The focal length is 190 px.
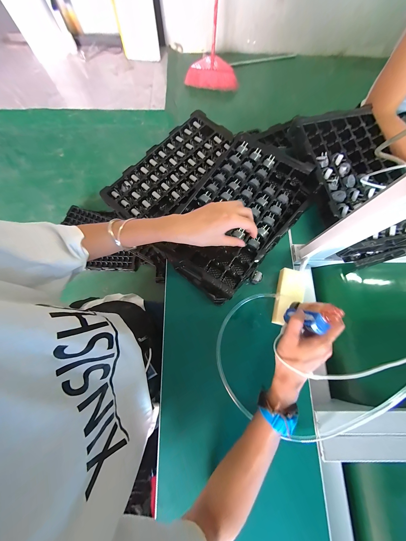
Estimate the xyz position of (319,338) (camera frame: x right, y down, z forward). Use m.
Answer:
(0.176, 0.102, 0.280)

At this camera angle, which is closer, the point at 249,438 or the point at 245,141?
the point at 249,438

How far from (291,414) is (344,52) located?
288.8 cm

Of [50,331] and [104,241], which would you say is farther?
[104,241]

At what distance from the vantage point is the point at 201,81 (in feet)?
5.48

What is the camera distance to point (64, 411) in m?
0.21

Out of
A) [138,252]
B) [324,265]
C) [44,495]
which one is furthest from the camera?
[138,252]

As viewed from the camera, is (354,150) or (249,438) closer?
(249,438)

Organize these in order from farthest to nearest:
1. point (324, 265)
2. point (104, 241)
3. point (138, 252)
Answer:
point (138, 252) > point (324, 265) > point (104, 241)

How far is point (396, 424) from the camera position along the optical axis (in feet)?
1.17

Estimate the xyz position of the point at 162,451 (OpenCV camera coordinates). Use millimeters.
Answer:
(-75, 338, 347)

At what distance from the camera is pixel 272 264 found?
431 millimetres

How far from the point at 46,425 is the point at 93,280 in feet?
3.50

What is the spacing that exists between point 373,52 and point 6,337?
9.944 feet

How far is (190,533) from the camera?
0.783 ft

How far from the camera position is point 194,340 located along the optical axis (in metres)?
0.43

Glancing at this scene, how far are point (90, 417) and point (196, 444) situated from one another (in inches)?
9.05

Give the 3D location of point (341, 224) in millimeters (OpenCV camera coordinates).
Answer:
(226, -75, 304)

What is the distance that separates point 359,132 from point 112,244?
63.7 centimetres

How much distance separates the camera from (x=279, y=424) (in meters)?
0.27

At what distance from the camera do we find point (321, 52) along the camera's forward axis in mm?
1730

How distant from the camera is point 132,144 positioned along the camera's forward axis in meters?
1.53

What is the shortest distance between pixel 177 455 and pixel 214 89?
7.887ft
